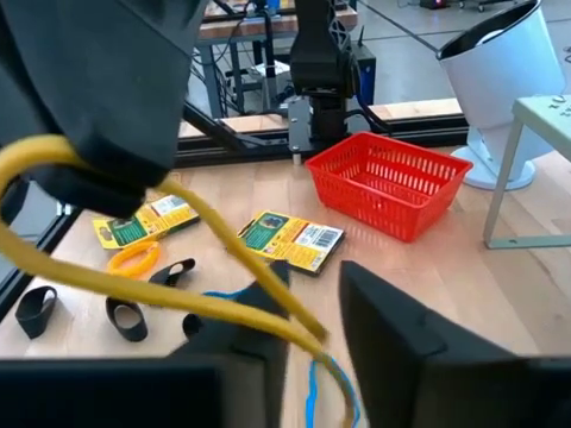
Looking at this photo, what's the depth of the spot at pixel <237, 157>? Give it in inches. ~22.9 inches.
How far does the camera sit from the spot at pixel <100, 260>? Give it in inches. ~16.6 inches.
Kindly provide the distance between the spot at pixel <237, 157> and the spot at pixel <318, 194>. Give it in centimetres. ~17.2 centimetres.
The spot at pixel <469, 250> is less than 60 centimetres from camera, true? Yes.
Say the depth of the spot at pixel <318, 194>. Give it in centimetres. ~46.7 centimetres.
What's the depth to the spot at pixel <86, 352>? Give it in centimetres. ~32.3 centimetres.
